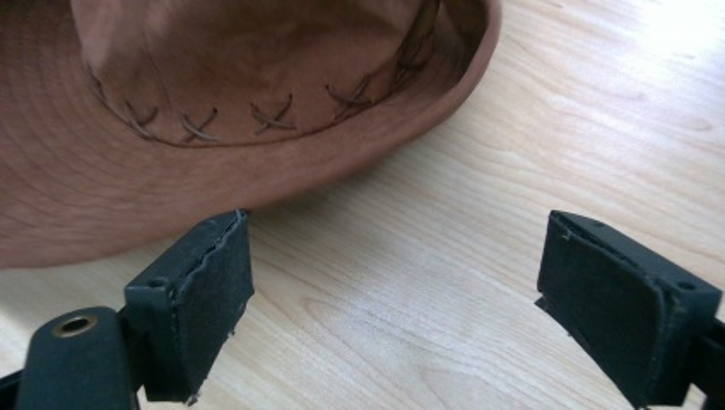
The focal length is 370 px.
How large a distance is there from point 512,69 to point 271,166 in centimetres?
18.0

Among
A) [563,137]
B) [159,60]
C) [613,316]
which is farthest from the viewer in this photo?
[563,137]

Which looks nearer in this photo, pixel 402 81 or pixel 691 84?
pixel 402 81

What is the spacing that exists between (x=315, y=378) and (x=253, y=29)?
0.476 feet

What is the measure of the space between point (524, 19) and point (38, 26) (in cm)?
30.7

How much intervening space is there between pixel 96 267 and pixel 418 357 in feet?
0.50

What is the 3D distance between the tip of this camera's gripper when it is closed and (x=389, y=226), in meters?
0.08

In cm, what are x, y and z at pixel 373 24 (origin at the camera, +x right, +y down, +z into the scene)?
(0.5, -7.7, 15.9)

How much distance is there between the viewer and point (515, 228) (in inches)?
7.64

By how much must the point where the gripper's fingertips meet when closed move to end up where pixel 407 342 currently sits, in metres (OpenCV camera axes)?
(0.012, 0.055, 0.054)

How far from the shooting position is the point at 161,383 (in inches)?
2.58

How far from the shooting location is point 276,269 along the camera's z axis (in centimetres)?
17.7

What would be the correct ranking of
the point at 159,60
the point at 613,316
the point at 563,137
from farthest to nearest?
the point at 563,137 → the point at 159,60 → the point at 613,316

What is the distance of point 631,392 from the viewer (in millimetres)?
68

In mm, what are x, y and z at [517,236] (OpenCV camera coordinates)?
(80, 17, 192)

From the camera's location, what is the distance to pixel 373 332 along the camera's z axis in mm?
167

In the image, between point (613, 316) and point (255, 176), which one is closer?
point (613, 316)

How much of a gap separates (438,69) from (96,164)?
170mm

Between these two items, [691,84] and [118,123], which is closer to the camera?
[118,123]

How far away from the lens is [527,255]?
0.19 metres

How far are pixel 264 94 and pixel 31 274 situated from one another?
0.13m

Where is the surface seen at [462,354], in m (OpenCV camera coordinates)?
(0.045, 0.067, 0.165)

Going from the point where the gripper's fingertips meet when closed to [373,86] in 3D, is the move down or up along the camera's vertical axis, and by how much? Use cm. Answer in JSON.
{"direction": "up", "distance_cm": 6.4}

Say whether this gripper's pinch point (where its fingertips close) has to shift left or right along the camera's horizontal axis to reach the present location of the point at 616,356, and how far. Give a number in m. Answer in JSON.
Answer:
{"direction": "right", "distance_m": 0.041}

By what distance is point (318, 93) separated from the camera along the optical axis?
0.569ft

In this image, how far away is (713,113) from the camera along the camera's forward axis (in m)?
0.24

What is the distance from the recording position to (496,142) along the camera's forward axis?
0.721 feet
